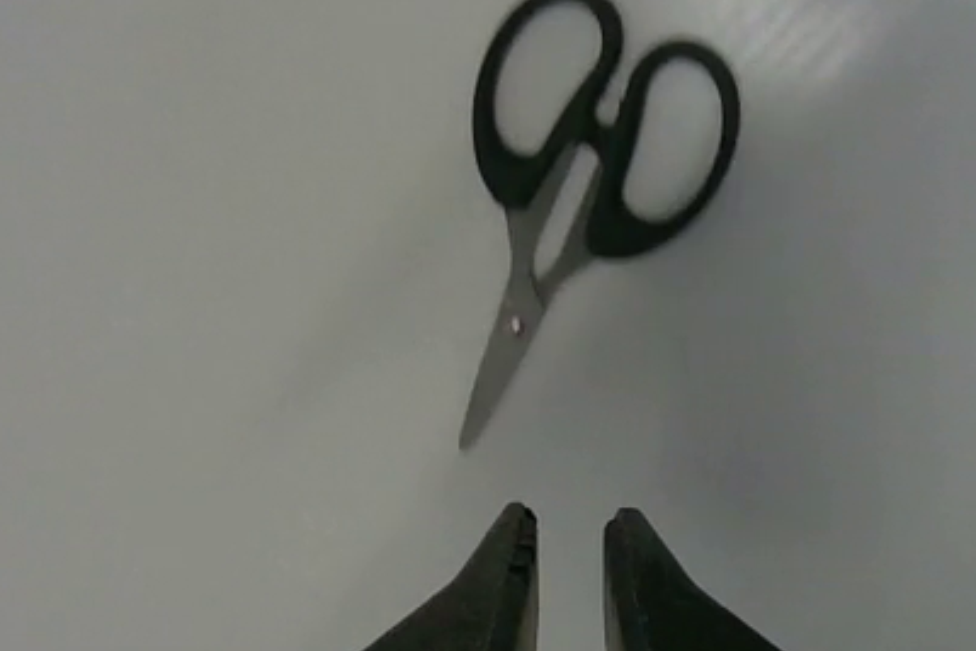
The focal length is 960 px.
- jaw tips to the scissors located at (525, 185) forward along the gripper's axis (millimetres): 96
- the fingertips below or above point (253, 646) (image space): above
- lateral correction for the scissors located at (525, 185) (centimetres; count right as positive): -1.0
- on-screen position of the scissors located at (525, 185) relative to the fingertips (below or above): above
